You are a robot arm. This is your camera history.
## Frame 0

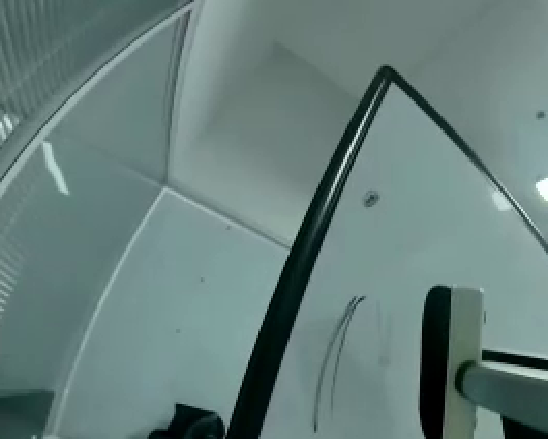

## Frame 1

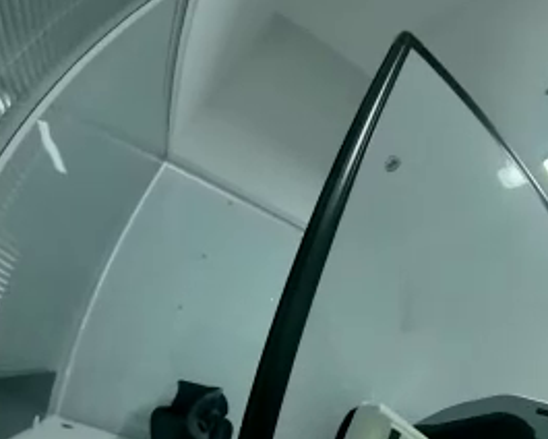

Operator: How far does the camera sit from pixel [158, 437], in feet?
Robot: About 4.2 ft.
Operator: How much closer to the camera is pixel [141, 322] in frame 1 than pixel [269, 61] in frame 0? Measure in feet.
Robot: 3.1 ft.
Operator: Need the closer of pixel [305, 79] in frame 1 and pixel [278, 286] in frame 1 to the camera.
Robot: Pixel [278, 286] in frame 1.
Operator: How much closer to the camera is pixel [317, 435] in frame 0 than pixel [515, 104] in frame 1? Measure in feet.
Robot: 6.1 ft.
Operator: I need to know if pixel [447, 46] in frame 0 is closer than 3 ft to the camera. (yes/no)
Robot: No.
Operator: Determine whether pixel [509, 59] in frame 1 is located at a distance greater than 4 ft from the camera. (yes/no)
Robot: Yes.
